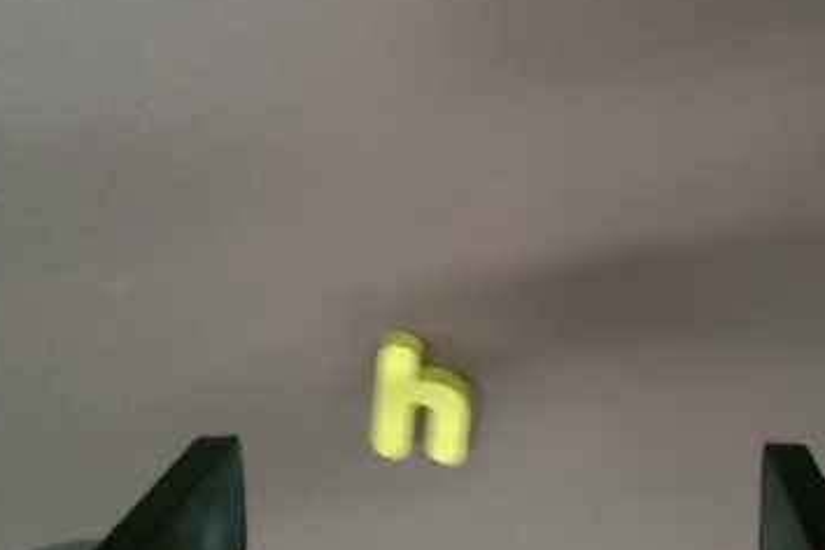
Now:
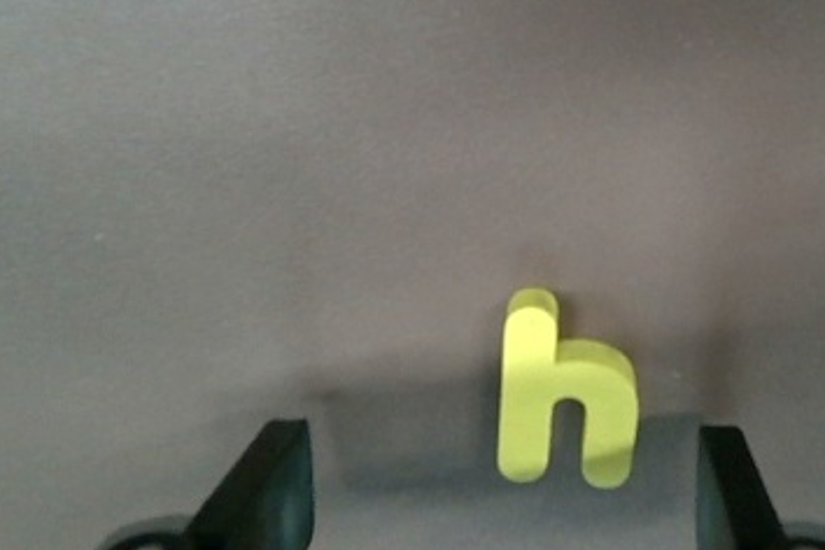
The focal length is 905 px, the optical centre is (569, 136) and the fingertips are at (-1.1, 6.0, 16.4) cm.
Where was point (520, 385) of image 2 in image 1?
[389, 395]
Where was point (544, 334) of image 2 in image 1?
[407, 362]
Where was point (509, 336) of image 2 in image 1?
[380, 361]
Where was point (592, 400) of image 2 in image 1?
[440, 407]
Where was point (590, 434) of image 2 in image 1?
[438, 430]
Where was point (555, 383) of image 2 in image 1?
[414, 395]
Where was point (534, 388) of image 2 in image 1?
[399, 397]
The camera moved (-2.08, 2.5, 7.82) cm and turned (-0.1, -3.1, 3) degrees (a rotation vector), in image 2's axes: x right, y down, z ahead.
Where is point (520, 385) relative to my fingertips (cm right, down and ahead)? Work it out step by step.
Same point in image 1: (389, 395)
Lens distortion: small
Without the rotation = (389, 395) rotated by (0.1, 3.1, -3) degrees = (453, 399)
Parallax in x = 453 - 520 = -67 px
Pixels from centre = 453 - 569 = -116 px
Depth = (focal length * move right - pixels from centre * move ahead) / parallax = (905 * (-2.08) - (-116) * 7.82) / (-67) = (-1882.4 - (-907.12)) / (-67) = -975.28 / (-67) = 14.6 cm
Right of the camera = (x - centre x) * depth / focal length = (520 - 569) * 14.6 / 905 = -0.8 cm
Down from the camera = (y - centre y) * depth / focal length = (385 - 136) * 14.6 / 905 = 4.0 cm
From the fingertips = (right, down, depth) - fingertips = (-0.8, 4.0, 14.6) - (-1.1, 6.0, 16.4) = (0.3, -2.0, -1.8) cm
Would the fingertips close on that exact spot? no
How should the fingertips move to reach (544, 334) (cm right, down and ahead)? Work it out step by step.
Same point in image 1: (407, 362)
Lens distortion: small
Without the rotation = (407, 362) rotated by (0.1, 3.1, -3) degrees = (469, 365)
Parallax in x = 469 - 544 = -75 px
Pixels from centre = 469 - 569 = -100 px
Depth = (focal length * move right - pixels from centre * move ahead) / parallax = (905 * (-2.08) - (-100) * 7.82) / (-75) = (-1882.4 - (-782)) / (-75) = -1100.4 / (-75) = 14.7 cm
Right of the camera = (x - centre x) * depth / focal length = (544 - 569) * 14.7 / 905 = -0.4 cm
Down from the camera = (y - centre y) * depth / focal length = (334 - 136) * 14.7 / 905 = 3.2 cm
From the fingertips = (right, down, depth) - fingertips = (-0.4, 3.2, 14.7) - (-1.1, 6.0, 16.4) = (0.7, -2.8, -1.7) cm
Would the fingertips close on that exact spot? no
